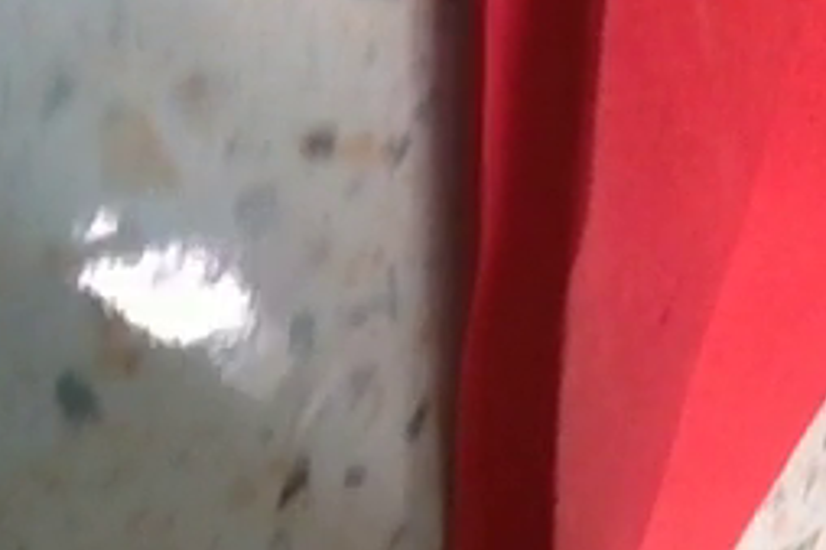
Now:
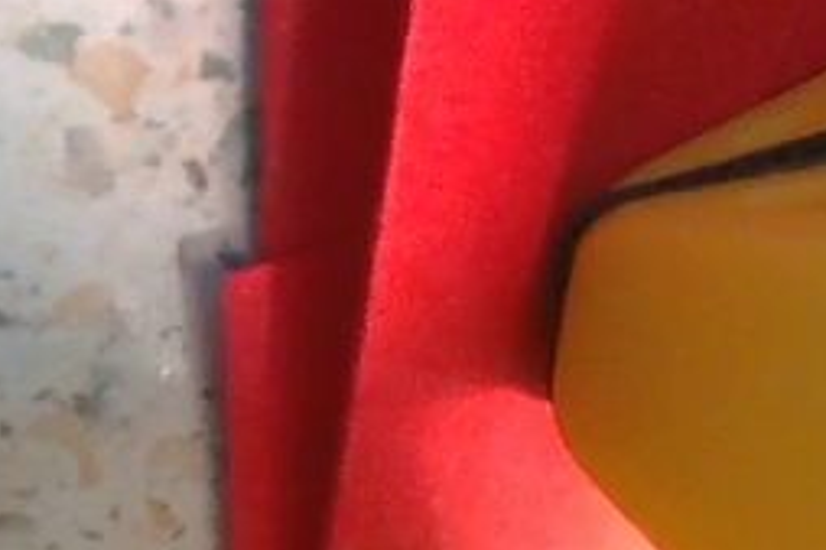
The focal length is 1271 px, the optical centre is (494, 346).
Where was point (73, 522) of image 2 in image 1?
out of view
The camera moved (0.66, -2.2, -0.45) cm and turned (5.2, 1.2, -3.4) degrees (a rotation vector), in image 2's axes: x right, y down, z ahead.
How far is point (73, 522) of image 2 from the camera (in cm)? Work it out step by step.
In image 1: out of view, so can't triangulate
Depth by eye ≈ 6.1 cm
